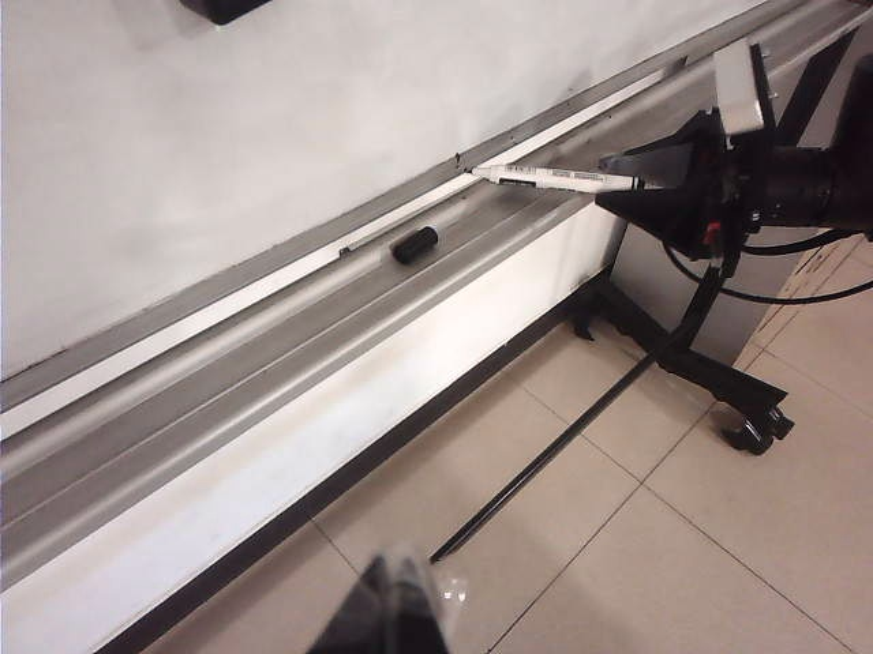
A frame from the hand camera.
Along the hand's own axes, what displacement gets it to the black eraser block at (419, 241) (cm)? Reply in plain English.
Using the gripper's own axes, the move from the fingertips to the black eraser block at (419, 241) is 1.4 cm to the left, 7.8 cm down and 34.6 cm forward.
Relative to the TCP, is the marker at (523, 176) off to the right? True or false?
true
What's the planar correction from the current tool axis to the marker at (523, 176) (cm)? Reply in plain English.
The sideways and vertical offset from the gripper's axis to the marker at (523, 176) is 6.4 cm to the right and 5.1 cm down.
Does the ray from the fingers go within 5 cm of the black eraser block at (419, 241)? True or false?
false
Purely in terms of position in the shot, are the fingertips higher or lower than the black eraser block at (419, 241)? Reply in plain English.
The fingertips are lower in the shot.
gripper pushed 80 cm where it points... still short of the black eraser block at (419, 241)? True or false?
false
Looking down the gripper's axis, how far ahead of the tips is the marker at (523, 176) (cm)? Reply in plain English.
The marker at (523, 176) lies ahead of the gripper tips, along the gripper axis, by 41.9 cm.
